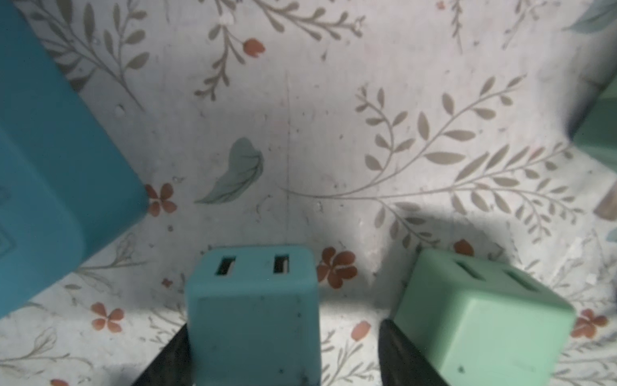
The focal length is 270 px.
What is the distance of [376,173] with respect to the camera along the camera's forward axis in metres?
0.095

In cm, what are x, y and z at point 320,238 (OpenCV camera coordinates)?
(0.4, 1.6, 10.1)

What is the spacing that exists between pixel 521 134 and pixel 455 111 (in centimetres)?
2.4

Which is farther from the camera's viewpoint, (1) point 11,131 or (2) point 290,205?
(2) point 290,205

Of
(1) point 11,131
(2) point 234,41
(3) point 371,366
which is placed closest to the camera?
(1) point 11,131

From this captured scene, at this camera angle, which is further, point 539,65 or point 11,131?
point 539,65

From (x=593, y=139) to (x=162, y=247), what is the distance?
14.5cm

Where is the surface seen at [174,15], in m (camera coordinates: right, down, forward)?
(-0.041, -0.050, 0.077)

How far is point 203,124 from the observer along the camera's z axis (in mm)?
86

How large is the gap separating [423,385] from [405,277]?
41 millimetres

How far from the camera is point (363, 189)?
9.7 centimetres

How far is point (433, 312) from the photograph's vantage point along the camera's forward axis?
8.9 centimetres

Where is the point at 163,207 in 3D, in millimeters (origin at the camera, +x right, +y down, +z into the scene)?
(-52, 5, 93)

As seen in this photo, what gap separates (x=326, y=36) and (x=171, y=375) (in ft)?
0.330

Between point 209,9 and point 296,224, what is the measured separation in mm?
70

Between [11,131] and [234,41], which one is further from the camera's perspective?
[234,41]

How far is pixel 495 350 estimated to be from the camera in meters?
0.084

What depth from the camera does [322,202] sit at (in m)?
0.097

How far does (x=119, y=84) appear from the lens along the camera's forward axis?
8.1 cm

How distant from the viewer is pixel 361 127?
0.296 ft

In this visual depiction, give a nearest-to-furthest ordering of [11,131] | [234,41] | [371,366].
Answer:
[11,131]
[234,41]
[371,366]

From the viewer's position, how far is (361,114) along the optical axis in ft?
0.293
